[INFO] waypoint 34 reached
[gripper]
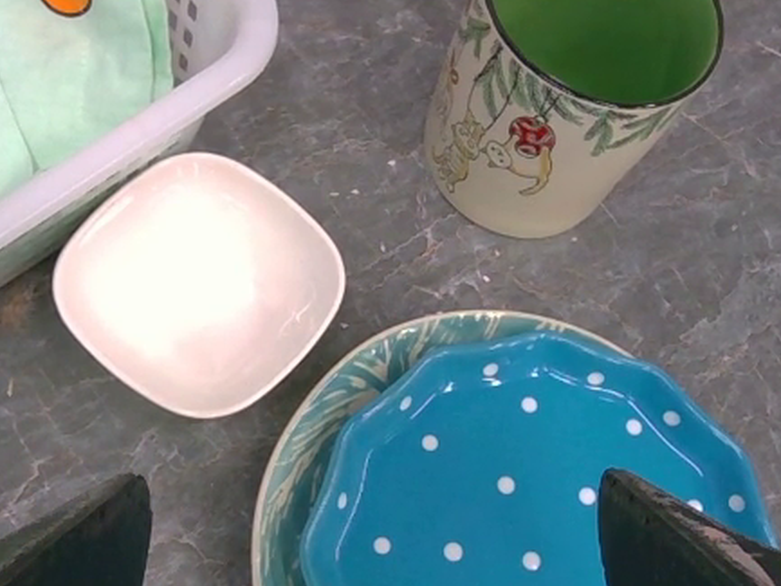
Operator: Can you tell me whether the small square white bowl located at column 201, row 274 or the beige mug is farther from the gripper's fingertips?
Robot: the beige mug
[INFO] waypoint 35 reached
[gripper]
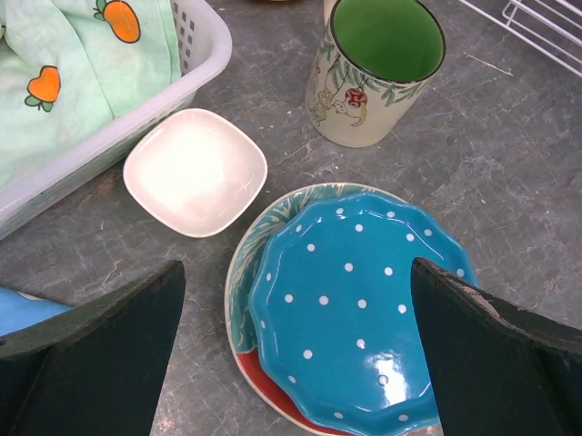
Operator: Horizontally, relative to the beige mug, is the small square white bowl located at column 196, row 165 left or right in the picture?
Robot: left
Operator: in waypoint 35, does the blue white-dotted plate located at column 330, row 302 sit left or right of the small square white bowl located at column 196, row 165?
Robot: right
